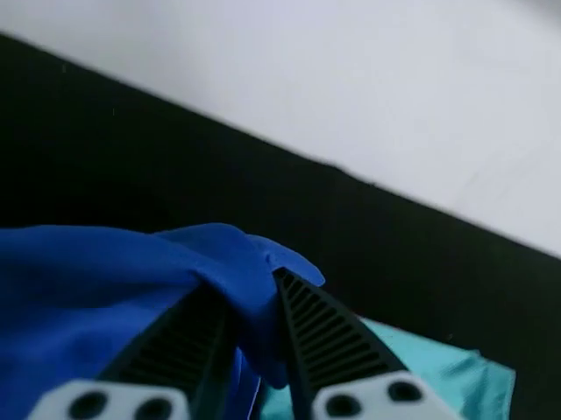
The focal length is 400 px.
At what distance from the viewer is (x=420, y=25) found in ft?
1.405

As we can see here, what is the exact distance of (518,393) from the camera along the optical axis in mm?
354

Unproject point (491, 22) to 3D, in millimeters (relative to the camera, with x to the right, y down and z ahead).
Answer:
(230, -196, 428)

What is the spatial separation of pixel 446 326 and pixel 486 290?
0.074 m

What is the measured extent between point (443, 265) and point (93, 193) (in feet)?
1.121

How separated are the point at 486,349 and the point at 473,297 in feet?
0.171

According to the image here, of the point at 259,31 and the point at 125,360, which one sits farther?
the point at 259,31

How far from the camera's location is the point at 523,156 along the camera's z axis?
50.6 cm

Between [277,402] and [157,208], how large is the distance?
0.604ft

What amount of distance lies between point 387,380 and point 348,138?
0.432m

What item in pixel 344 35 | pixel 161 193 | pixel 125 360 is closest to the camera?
pixel 125 360

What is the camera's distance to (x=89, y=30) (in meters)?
0.432

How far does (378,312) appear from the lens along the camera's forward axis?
355 mm

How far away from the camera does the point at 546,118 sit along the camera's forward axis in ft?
1.579

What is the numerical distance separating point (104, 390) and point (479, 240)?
0.458 metres

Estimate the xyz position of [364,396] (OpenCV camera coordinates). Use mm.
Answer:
(16, 35, 73)

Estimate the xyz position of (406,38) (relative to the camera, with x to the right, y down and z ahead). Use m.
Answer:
(0.141, -0.181, 0.435)

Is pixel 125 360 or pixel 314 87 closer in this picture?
pixel 125 360

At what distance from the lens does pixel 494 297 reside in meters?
0.409

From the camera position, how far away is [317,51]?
0.438 metres

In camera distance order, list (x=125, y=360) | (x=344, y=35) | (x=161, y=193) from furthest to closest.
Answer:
(x=344, y=35), (x=161, y=193), (x=125, y=360)

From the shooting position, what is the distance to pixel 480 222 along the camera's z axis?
508 mm

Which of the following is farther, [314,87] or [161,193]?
[314,87]
